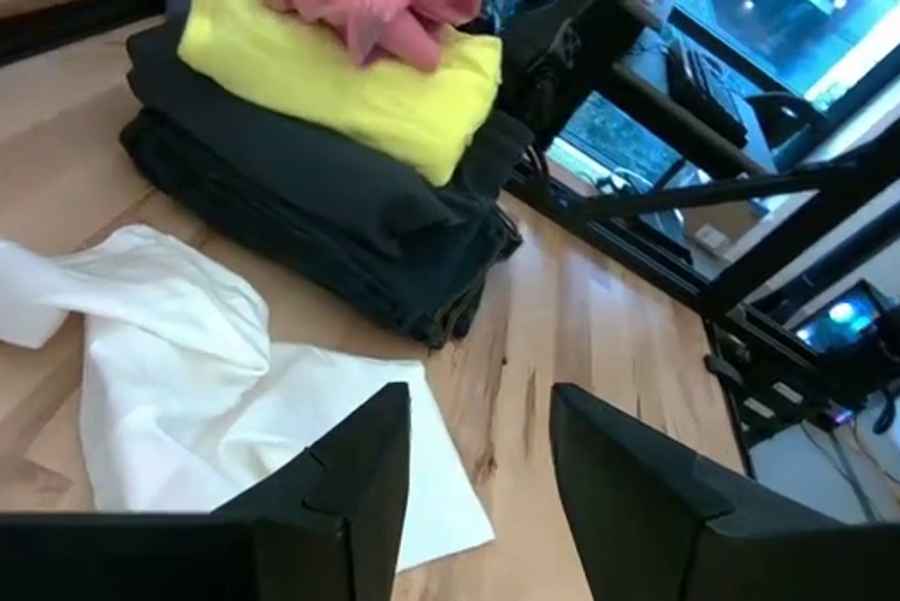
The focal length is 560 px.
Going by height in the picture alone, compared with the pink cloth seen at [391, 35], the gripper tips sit lower.
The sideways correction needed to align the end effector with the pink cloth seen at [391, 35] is 2.9 cm left.
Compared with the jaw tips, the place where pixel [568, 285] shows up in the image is higher.
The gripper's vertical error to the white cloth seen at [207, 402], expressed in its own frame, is 7.4 cm down.
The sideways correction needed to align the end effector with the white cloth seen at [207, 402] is 11.3 cm left.
